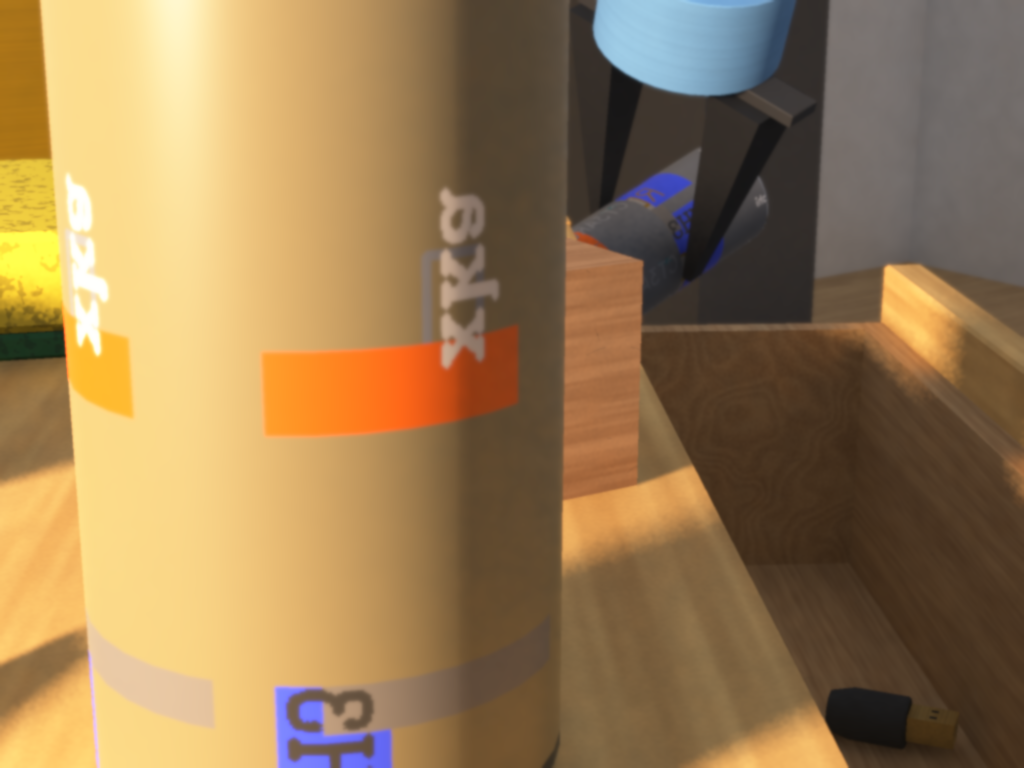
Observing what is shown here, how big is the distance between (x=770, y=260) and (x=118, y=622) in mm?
1542

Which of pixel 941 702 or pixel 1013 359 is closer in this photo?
pixel 1013 359

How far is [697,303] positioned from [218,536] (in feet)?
4.88

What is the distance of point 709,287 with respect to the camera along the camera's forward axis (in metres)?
1.63

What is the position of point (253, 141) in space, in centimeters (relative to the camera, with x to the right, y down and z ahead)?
(-2.3, -2.2, 14.9)

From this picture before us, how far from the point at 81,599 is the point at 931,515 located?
28.0 cm

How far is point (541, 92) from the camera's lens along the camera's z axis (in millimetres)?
162

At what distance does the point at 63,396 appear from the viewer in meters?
0.34

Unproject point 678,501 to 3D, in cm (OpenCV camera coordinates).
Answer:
(2.8, 2.0, 28.4)

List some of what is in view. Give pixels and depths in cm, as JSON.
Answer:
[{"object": "plug", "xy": [888, 719], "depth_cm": 42.2}]

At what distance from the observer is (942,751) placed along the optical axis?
426 millimetres

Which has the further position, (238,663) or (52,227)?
(52,227)

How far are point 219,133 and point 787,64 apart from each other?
1535mm

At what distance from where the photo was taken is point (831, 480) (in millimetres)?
538

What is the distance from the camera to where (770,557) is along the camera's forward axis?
1.785 ft

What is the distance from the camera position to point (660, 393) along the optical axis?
526 mm

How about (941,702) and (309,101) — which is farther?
(941,702)

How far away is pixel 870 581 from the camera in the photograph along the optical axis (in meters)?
0.52
